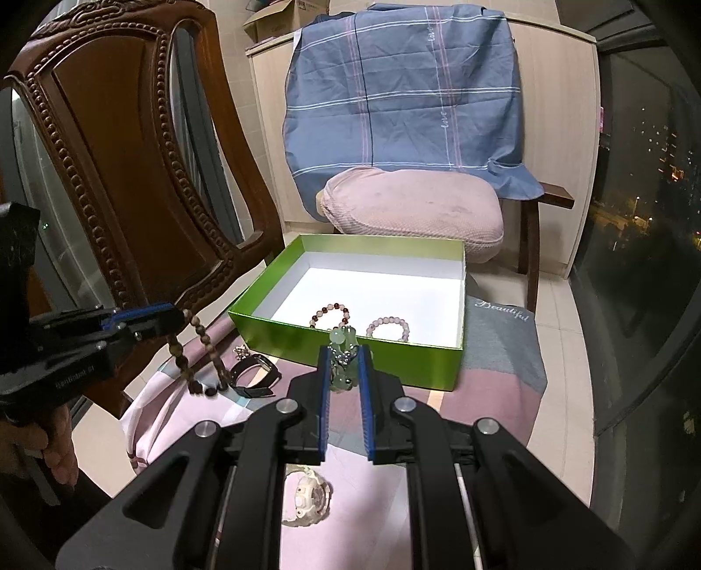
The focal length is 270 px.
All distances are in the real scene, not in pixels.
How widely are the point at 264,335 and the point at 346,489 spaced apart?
0.197 meters

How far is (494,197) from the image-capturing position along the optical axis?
52.4 centimetres

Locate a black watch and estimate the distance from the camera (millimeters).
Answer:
(256,373), 318 millimeters

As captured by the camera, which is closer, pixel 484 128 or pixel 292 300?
pixel 292 300

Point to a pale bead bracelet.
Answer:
[391, 329]

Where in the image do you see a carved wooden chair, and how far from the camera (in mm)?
[131, 175], 231 mm

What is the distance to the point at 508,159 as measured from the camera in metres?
0.762

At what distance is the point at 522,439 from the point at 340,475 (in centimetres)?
19.6

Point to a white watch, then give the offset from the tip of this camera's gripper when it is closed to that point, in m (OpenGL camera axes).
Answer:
[306,496], offset (-0.032, -0.127, -0.032)

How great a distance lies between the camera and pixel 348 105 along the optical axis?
0.891m

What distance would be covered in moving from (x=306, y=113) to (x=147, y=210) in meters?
0.919

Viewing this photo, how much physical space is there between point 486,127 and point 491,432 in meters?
1.012

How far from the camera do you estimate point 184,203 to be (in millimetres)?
303

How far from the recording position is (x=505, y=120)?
68.9cm

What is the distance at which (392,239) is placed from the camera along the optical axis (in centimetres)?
39.9

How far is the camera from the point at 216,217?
122.5 cm

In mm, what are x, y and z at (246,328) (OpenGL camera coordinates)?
(-125, -54, -320)

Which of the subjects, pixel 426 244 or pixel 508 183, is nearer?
pixel 426 244

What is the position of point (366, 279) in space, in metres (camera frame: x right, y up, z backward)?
(0.034, 0.009, -0.437)

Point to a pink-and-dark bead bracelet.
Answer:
(333, 313)

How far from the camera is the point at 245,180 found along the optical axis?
0.385 metres

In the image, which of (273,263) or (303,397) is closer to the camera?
(303,397)

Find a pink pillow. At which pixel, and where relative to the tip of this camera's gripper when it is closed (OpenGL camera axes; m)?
(412, 209), offset (0.116, 0.172, -0.330)
